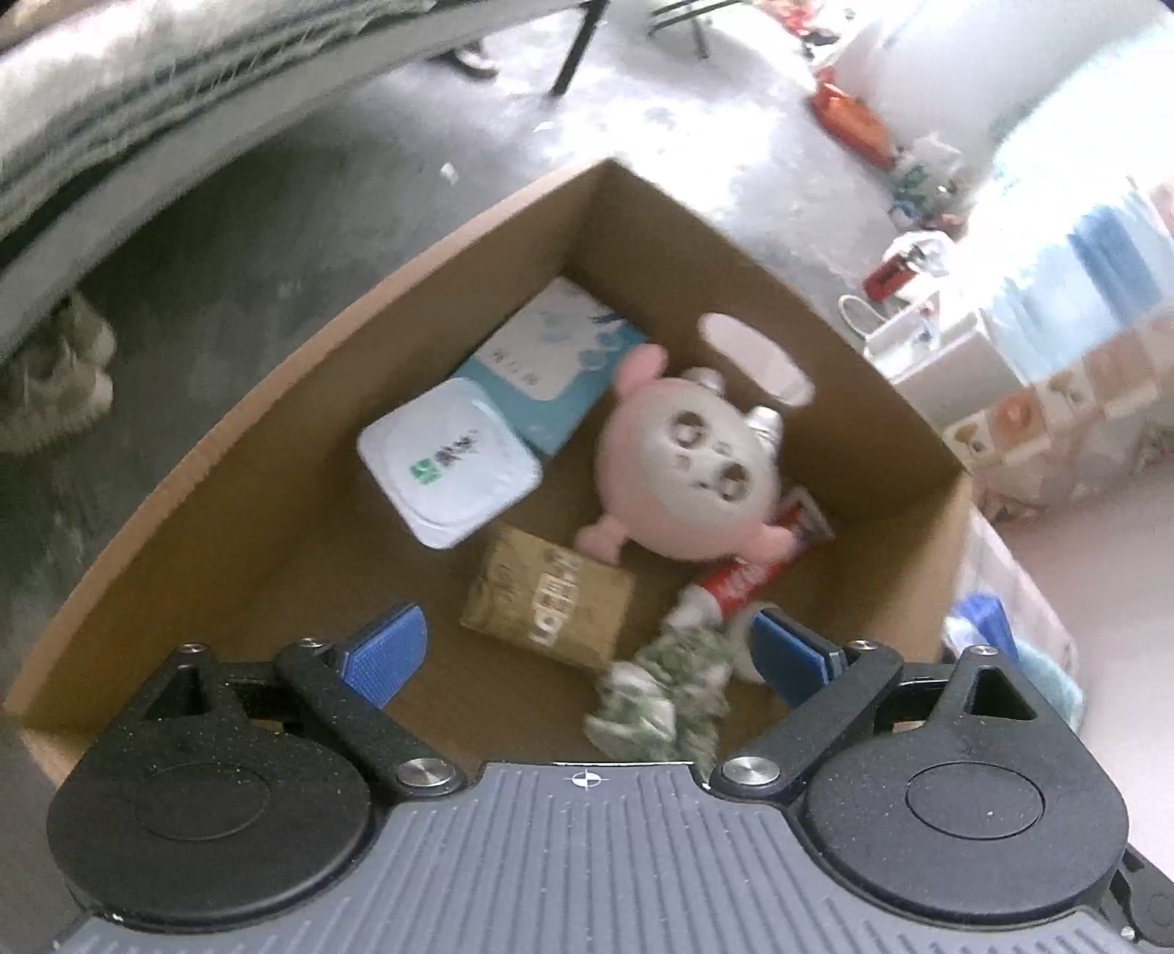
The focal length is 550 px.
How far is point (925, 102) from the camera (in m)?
1.408
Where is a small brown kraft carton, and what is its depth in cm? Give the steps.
Location: (540, 597)
Endpoints: (480, 574), (621, 624)
Size in pixels = sqrt((621 - 480)**2 + (624 - 574)**2) = 150 px
Physical size ~ 7.0 cm
Depth = focal length * physical size / size in pixels = 550 * 7.0 / 150 = 25.7 cm
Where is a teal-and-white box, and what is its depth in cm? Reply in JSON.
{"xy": [552, 359], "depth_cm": 29.7}
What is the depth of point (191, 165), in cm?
40.3
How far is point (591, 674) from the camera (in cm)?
25.9
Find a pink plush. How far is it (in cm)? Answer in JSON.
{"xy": [687, 481], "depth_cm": 24.5}
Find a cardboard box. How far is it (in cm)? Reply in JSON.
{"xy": [271, 538], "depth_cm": 20.4}
